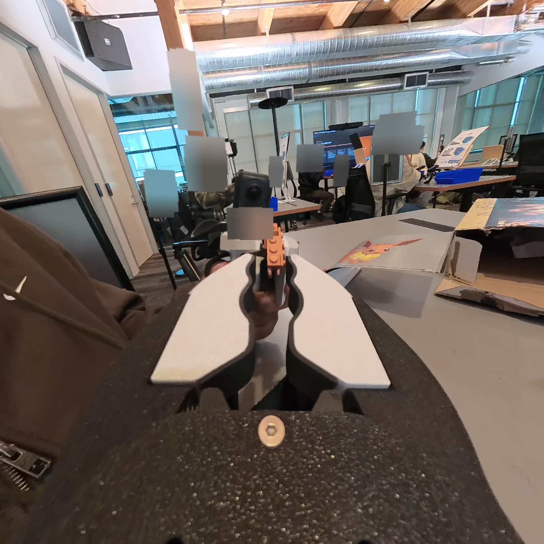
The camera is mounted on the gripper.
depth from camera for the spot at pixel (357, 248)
Around 38.2 centimetres
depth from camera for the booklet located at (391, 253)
Around 31.4 centimetres
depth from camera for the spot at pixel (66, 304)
Around 23.8 centimetres
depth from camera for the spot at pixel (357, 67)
Around 447.6 centimetres
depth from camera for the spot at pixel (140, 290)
Around 268.5 centimetres
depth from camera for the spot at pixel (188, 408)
Around 6.1 centimetres
